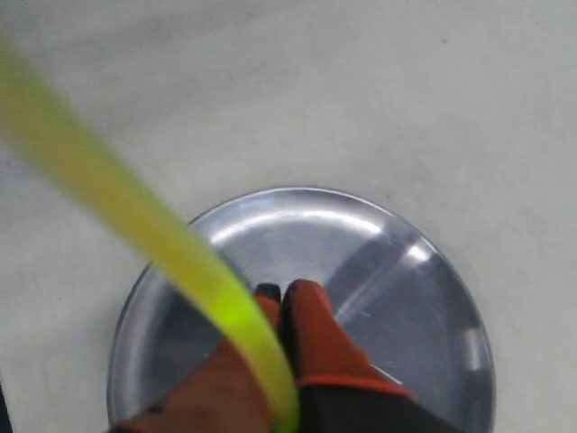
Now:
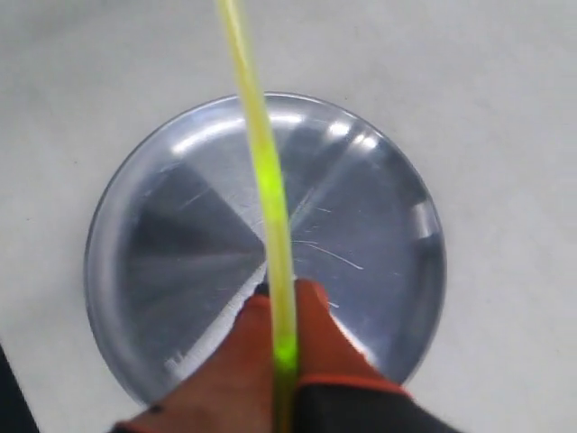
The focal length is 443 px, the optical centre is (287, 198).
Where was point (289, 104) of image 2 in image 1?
[333, 199]
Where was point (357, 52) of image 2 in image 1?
[402, 152]
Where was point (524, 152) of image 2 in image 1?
[575, 268]
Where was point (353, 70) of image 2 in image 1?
[397, 170]
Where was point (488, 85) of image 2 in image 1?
[535, 194]
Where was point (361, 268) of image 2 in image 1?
[401, 382]
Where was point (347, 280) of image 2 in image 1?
hidden
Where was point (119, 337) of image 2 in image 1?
out of view
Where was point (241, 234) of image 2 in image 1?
hidden
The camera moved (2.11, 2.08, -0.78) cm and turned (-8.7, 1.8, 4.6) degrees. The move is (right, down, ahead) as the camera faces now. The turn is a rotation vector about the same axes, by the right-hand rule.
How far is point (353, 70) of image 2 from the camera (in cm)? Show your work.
In image 1: (397, 170)
Lens distortion: small
Corrected for the turn = (397, 170) rotated by (8.7, -1.8, -4.6) degrees = (379, 93)
Disparity in x = 379 - 353 = 26 px
Pixels from centre = 379 - 287 = 92 px
Depth = (focal length * move right - pixels from centre * move ahead) / disparity = (443 * 2.11 - 92 * (-0.78)) / 26 = (934.73 - (-71.76)) / 26 = 1006.49 / 26 = 38.7 cm
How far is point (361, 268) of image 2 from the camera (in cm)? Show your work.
In image 1: (401, 382)
Lens distortion: small
Corrected for the turn = (401, 382) rotated by (8.7, -1.8, -4.6) degrees = (392, 298)
Disparity in x = 392 - 361 = 31 px
Pixels from centre = 392 - 287 = 105 px
Depth = (focal length * move right - pixels from centre * move ahead) / disparity = (443 * 2.11 - 105 * (-0.78)) / 31 = (934.73 - (-81.9)) / 31 = 1016.63 / 31 = 32.8 cm
